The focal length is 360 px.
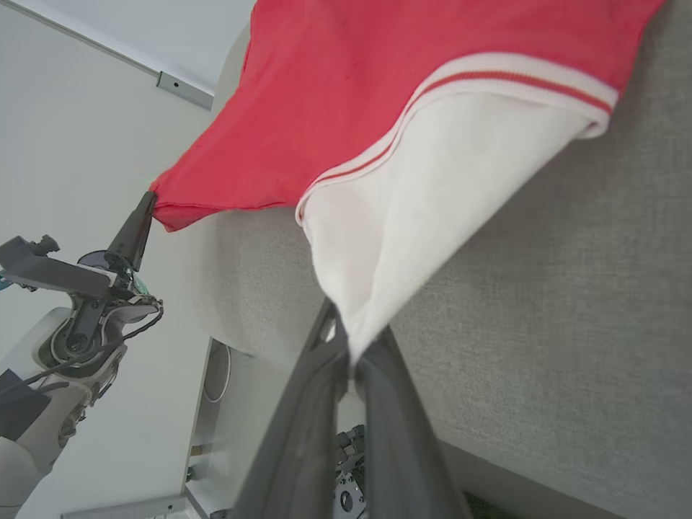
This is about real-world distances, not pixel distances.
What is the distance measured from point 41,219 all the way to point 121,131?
10.75 inches

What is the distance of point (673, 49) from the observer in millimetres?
113

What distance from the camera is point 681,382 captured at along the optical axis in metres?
0.11

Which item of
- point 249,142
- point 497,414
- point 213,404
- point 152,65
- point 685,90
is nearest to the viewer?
point 685,90

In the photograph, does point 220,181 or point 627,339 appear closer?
point 627,339

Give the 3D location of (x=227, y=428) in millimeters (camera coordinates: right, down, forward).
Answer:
(-334, 477, 1003)

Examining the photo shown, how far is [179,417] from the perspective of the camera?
966mm

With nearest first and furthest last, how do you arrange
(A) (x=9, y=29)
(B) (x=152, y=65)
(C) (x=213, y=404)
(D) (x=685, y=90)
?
1. (D) (x=685, y=90)
2. (A) (x=9, y=29)
3. (B) (x=152, y=65)
4. (C) (x=213, y=404)

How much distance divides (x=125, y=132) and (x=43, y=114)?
162 mm

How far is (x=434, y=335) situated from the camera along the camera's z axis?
18.8cm

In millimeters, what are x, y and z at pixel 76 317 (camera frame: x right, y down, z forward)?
(-251, 54, 334)

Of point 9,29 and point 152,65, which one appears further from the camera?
point 152,65

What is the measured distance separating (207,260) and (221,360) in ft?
2.26

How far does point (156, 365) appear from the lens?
922 millimetres

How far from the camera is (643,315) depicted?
118 mm

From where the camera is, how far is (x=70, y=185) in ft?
2.72

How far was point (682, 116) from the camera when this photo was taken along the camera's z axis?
0.362 ft

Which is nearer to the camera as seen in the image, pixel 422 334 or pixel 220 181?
pixel 422 334

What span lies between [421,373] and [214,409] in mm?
1043

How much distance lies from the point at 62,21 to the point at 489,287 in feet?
3.57

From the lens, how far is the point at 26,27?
74.8cm

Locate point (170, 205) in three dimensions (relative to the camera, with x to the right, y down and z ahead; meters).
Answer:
(-0.184, -0.056, 0.377)

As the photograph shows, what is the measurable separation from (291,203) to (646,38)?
225 mm
